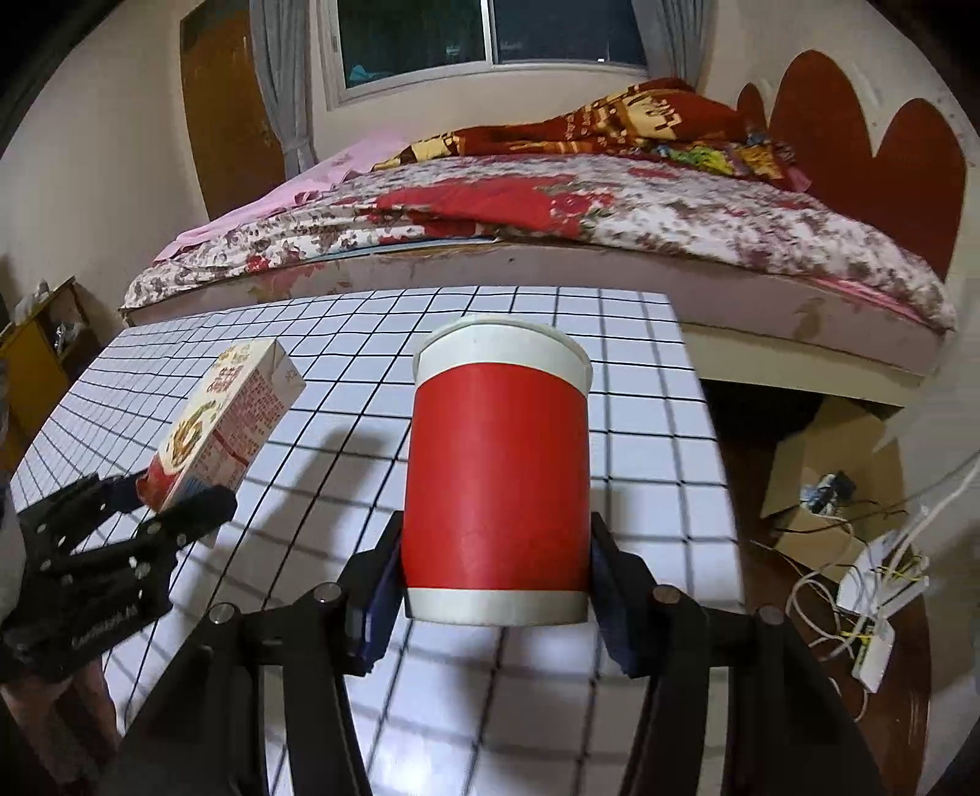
Answer up or down. In the frame, which way is the cardboard box at pixel 236,405 from the red paper cup?
up

Is the cardboard box at pixel 236,405 to the right of the red paper cup or to the left of it, in the image?
left

In this gripper camera view, is the red paper cup too wide to fit between fingers that open to 110 mm? Yes or no?
no

does moving the cardboard box at pixel 236,405 to the red paper cup mean bringing it closer to the camera or farther from the camera?
closer

